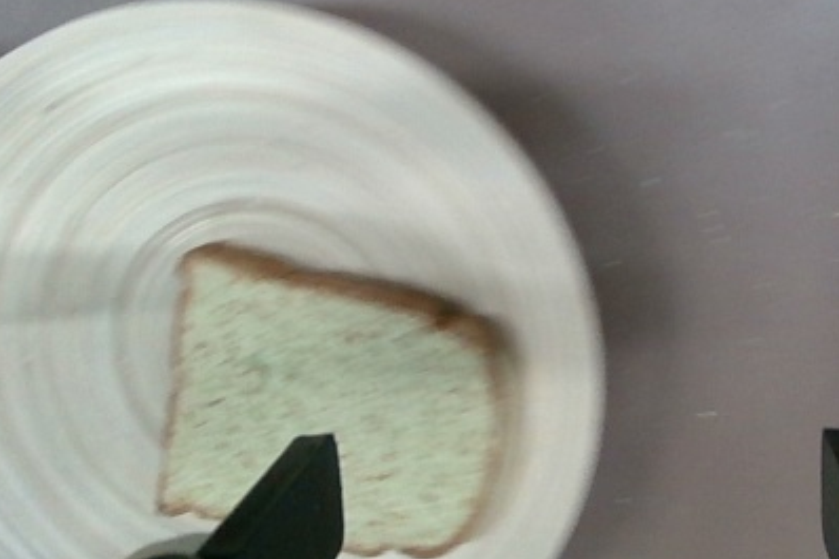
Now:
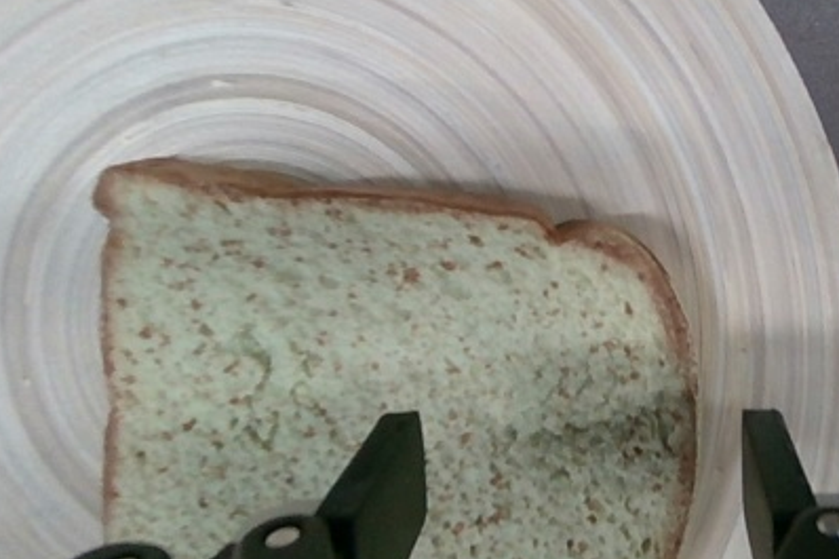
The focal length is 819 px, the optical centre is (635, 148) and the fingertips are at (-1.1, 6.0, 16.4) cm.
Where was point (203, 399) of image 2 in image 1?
[228, 388]
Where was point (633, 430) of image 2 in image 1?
[468, 438]
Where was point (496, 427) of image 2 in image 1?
[389, 426]
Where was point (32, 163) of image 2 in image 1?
[142, 234]
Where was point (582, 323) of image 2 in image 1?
[447, 375]
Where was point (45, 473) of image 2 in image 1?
[129, 414]
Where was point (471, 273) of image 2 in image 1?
[387, 339]
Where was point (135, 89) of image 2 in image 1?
[206, 201]
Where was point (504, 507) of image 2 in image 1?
[389, 471]
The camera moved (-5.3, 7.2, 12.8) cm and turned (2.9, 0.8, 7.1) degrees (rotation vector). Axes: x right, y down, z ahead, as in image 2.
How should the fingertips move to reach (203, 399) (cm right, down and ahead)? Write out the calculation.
Match in image 1: (228, 388)
Lens distortion: small
With the camera's turn undone = (228, 388) rotated by (-2.9, -0.8, -7.1) degrees = (242, 486)
Parallax in y = 486 − 399 = 87 px
Pixels from centre = 486 − 148 = 338 px
Depth = (focal length × move down − pixels from centre × move ahead) ÷ parallax = (819 × 7.2 − 338 × 12.8) ÷ 87 = (5896.8 − 4326.4) ÷ 87 = 1570.4 ÷ 87 = 18.1 cm
Right of the camera = (x − centre x) × depth ÷ focal length = (203 − 635) × 18.1 ÷ 819 = -9.5 cm
Down from the camera = (y − centre y) × depth ÷ focal length = (399 − 148) × 18.1 ÷ 819 = 5.5 cm
From the fingertips = (right, down, depth) − fingertips = (-9.5, 5.5, 18.1) − (-1.1, 6.0, 16.4) = (-8.4, -0.5, 1.7) cm
Would the fingertips close on that exact spot? no
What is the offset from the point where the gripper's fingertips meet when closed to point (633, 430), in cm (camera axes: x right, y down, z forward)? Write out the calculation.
Match in image 1: (468, 438)
Lens distortion: small
With the camera's turn undone = (468, 438) rotated by (-2.9, -0.8, -7.1) degrees = (493, 506)
Parallax in x = 493 − 633 = -140 px
Pixels from centre = 493 − 635 = -142 px
Depth = (focal length × move right − pixels from centre × move ahead) ÷ parallax = (819 × (-5.3) − (-142) × 12.8) ÷ (-140) = (-4340.7 − (-1817.6)) ÷ (-140) = -2523.1 ÷ (-140) = 18.0 cm
Right of the camera = (x − centre x) × depth ÷ focal length = (633 − 635) × 18.0 ÷ 819 = 0.0 cm
Down from the camera = (y − centre y) × depth ÷ focal length = (430 − 148) × 18.0 ÷ 819 = 6.2 cm
From the fingertips = (right, down, depth) − fingertips = (0.0, 6.2, 18.0) − (-1.1, 6.0, 16.4) = (1.1, 0.2, 1.6) cm
Would the fingertips close on that exact spot? no
